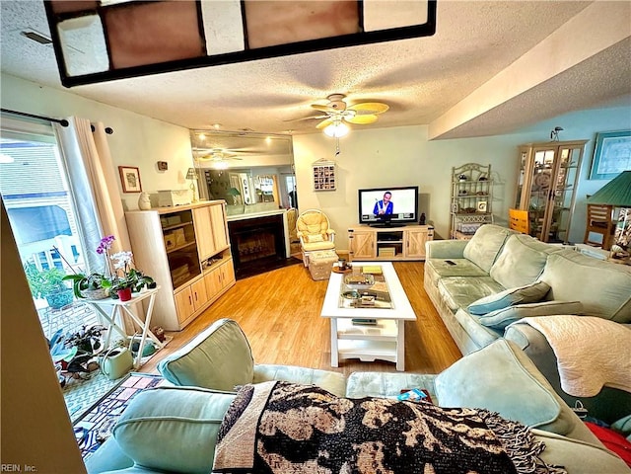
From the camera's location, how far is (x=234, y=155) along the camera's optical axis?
14.1ft

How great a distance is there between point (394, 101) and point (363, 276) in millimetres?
2084

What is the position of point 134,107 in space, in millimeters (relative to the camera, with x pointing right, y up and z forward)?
(-1911, 1369, 2607)

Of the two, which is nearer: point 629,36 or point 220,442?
point 220,442

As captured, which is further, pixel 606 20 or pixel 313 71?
pixel 313 71

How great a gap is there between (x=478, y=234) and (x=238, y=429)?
324 cm

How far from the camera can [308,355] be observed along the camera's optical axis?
2.15 metres

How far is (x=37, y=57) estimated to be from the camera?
158 centimetres

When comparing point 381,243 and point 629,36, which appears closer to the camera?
point 629,36

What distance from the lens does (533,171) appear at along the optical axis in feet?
13.3

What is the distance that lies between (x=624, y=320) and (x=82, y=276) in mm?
3618

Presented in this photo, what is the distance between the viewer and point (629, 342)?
3.71ft

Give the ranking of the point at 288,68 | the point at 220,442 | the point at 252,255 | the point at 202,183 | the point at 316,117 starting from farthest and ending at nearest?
the point at 252,255 → the point at 202,183 → the point at 316,117 → the point at 288,68 → the point at 220,442

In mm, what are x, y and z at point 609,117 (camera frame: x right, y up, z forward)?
(4783, 1947, 4012)

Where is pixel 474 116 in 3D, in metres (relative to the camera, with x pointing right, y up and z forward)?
(1.77, 1.35, 2.75)

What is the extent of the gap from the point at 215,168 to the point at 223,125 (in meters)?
0.80

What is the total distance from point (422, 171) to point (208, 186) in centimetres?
386

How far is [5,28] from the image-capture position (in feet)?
4.25

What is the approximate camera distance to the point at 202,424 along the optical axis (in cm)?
69

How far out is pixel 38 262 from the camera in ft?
6.46

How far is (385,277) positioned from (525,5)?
215cm

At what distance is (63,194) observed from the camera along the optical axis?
2.13 m

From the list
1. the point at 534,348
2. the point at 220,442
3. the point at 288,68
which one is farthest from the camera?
the point at 288,68
